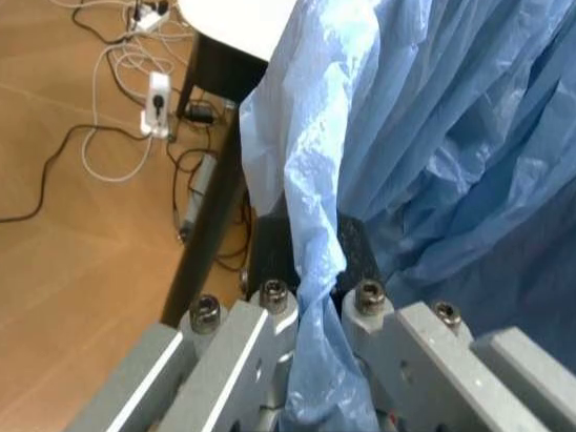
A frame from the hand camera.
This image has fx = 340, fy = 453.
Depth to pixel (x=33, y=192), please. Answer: 93.2 centimeters.
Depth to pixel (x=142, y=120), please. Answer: 121.9 centimeters.
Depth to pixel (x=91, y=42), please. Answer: 132.3 centimeters.
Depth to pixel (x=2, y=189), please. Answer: 90.0 centimeters.
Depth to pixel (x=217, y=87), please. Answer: 29.3 centimeters.
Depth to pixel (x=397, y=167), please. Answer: 17.9 centimeters.
